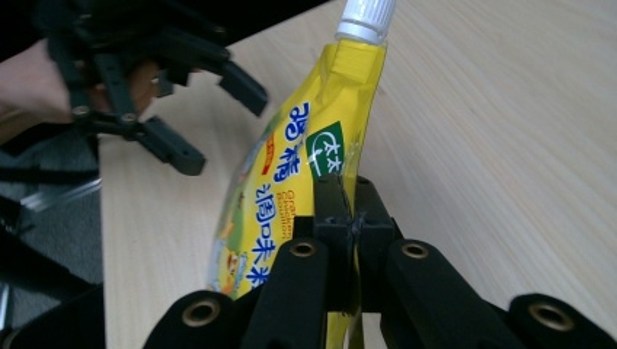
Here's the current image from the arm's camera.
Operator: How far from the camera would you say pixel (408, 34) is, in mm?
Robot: Pixel (408, 34) sits about 332 mm away.
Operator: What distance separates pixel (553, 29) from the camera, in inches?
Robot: The depth is 11.7 in.
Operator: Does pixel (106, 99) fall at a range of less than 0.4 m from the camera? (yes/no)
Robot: yes
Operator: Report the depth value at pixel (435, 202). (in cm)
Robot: About 23.9 cm.
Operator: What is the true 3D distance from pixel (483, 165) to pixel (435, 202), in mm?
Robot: About 50 mm, straight-line.
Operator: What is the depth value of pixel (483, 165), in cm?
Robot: It's 24.6 cm away.
